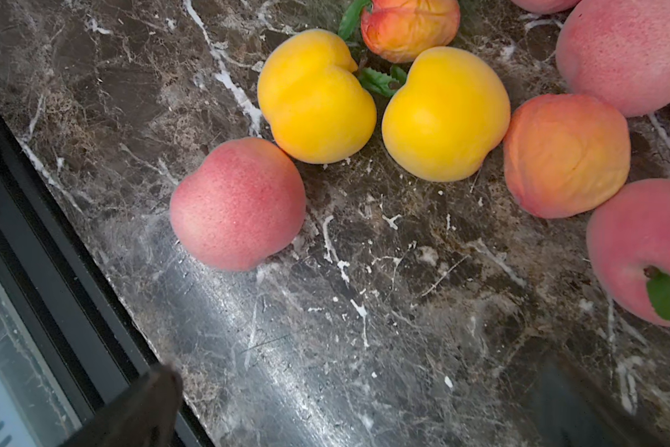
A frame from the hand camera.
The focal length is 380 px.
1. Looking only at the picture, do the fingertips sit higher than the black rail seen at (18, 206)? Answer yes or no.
No
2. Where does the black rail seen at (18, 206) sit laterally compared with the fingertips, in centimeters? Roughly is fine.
Left 28 centimeters
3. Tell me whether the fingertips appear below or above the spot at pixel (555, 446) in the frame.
Above
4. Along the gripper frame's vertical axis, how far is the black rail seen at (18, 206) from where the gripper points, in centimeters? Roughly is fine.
Down 8 centimeters
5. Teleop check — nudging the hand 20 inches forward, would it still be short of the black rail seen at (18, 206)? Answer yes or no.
No
